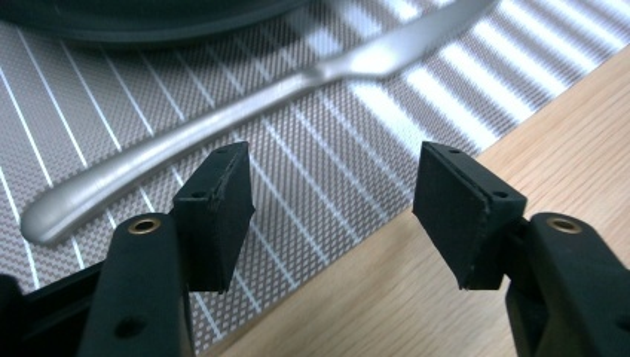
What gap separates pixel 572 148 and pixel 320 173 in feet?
0.344

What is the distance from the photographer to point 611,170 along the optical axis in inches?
5.05

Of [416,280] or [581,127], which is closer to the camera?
[416,280]

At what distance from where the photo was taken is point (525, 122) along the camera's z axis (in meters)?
0.135

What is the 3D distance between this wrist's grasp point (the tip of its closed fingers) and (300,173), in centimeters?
2.0

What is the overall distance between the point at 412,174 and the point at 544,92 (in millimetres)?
76

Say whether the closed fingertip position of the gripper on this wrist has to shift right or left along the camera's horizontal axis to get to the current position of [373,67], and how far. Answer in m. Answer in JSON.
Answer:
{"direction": "right", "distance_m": 0.021}

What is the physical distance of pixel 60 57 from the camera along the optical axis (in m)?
0.145

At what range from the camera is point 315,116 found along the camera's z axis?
13.5 centimetres

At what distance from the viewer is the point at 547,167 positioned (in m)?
0.128

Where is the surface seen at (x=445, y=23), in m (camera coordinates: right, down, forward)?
(0.062, -0.074, 0.152)

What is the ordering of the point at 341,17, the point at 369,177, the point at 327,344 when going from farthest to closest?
the point at 341,17 → the point at 369,177 → the point at 327,344

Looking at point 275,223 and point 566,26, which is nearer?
point 275,223

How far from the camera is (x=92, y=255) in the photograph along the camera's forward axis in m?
0.112

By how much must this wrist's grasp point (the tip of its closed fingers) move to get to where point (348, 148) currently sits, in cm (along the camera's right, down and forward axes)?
(0.9, -0.8, 2.1)

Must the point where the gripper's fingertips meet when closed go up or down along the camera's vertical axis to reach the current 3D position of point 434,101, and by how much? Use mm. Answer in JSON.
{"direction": "up", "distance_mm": 29}

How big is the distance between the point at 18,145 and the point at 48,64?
0.041 meters

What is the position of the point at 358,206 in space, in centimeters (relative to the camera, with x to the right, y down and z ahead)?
(1.6, 1.0, 12.0)

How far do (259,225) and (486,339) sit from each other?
84 millimetres

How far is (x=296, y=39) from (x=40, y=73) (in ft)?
0.375

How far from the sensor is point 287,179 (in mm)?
123

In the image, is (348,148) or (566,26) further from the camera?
(566,26)

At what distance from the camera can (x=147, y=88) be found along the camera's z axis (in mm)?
139

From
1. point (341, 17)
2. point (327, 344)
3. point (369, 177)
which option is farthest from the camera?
point (341, 17)

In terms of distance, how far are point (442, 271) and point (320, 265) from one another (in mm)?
42

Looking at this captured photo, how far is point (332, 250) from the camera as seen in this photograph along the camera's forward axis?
11.3 centimetres

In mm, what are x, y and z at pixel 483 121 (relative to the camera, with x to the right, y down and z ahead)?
(71, -24, 135)
